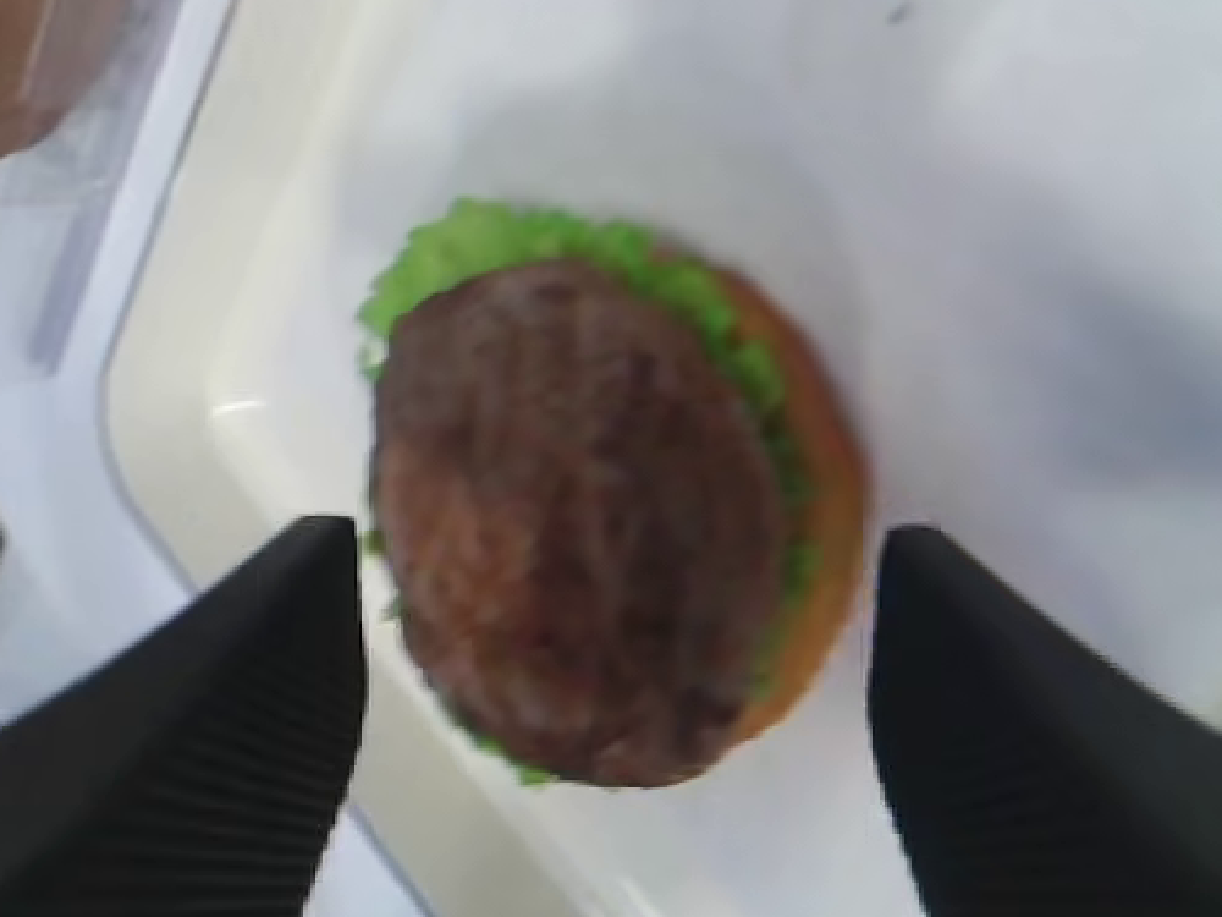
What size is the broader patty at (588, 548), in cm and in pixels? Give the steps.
Real size ~ 9.1 cm
Endpoints: (521, 266), (646, 787)
Size in the image = sqrt((646 - 521)**2 + (787 - 266)**2) = 536 px
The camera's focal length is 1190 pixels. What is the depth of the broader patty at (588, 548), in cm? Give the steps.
Depth = focal length * real size / size in the image = 1190 * 9.1 / 536 = 20.2 cm
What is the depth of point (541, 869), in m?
0.27
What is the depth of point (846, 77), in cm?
20.3
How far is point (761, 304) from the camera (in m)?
0.21
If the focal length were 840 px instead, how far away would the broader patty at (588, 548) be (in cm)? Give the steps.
Depth = focal length * real size / size in the image = 840 * 9.1 / 536 = 14.3 cm
